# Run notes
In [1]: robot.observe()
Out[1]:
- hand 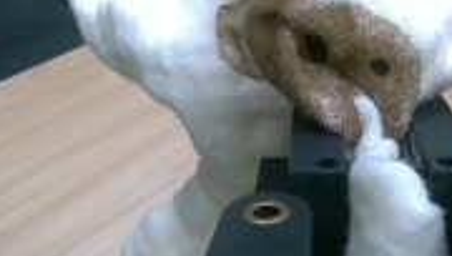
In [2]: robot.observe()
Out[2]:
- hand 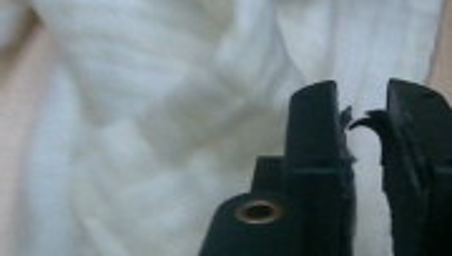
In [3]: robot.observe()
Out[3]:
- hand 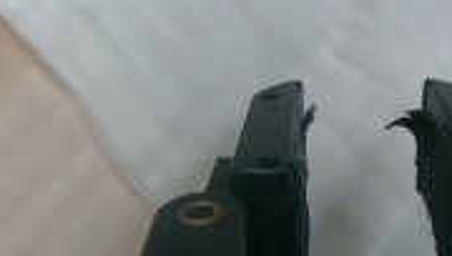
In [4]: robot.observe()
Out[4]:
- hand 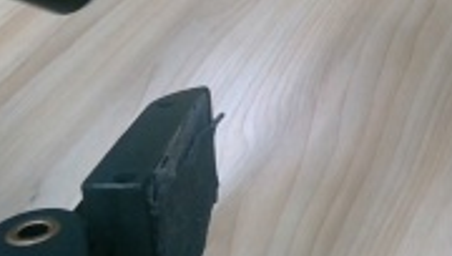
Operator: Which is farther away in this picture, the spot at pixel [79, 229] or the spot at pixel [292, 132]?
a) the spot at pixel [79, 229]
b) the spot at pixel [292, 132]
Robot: b
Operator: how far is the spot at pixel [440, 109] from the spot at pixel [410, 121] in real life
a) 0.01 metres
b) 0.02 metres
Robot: b
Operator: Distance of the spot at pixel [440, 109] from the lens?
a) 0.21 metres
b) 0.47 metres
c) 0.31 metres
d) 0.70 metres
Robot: c
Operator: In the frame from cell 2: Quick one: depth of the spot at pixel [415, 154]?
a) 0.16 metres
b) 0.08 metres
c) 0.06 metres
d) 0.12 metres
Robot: b
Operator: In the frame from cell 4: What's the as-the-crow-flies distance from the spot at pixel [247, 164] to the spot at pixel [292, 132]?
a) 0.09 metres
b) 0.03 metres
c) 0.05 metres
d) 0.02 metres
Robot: b
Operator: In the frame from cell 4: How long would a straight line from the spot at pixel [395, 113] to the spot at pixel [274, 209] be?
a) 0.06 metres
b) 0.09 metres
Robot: b
